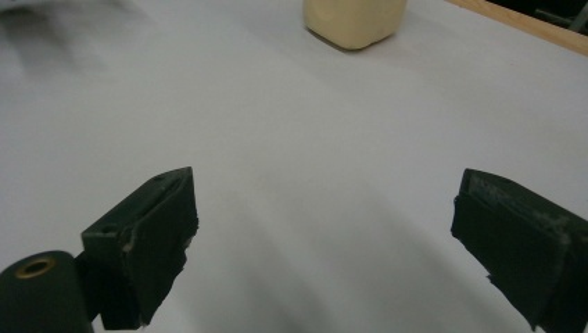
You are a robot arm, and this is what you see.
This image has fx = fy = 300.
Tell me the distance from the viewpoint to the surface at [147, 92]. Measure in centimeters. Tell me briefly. The surface at [147, 92] lies at roughly 25.1 centimeters from the camera.
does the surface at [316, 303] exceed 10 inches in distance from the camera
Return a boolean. false
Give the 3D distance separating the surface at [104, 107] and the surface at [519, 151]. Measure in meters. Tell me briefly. The surface at [104, 107] and the surface at [519, 151] sit about 0.314 meters from each other.
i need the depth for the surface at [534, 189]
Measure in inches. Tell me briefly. The surface at [534, 189] lies at roughly 7.6 inches from the camera.
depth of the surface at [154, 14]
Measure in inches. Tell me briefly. The surface at [154, 14] has a depth from the camera of 13.2 inches.
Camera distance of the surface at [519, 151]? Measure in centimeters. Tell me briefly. Seen from the camera, the surface at [519, 151] lies at a depth of 21.3 centimeters.
